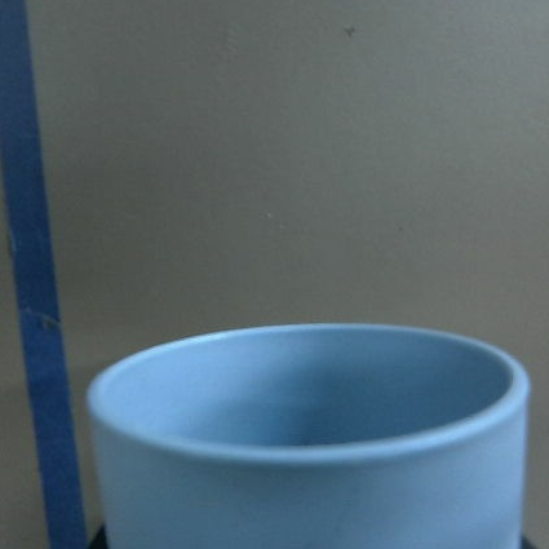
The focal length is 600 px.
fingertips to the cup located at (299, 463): 6 centimetres.
